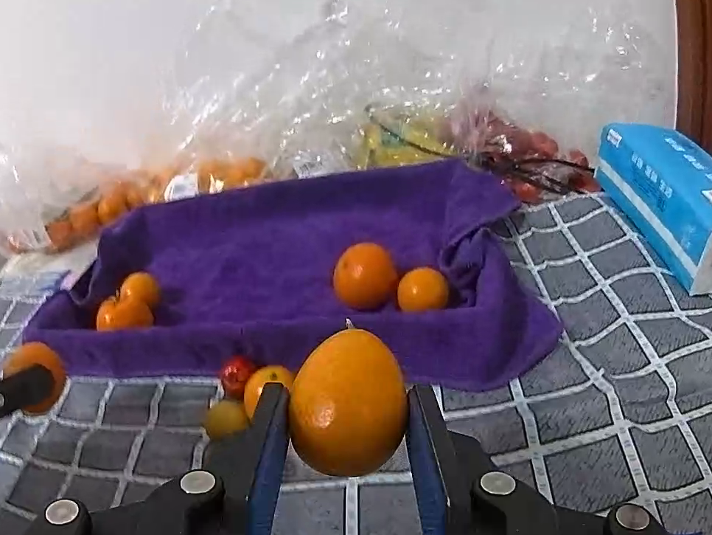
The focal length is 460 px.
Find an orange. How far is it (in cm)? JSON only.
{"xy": [365, 274], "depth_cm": 28.1}
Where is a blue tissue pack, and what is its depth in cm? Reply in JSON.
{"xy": [705, 223], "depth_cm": 21.2}
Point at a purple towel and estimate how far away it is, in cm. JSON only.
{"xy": [242, 263], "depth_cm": 37.3}
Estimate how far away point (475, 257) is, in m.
0.264
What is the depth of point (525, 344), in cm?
23.5
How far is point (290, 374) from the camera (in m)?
0.228
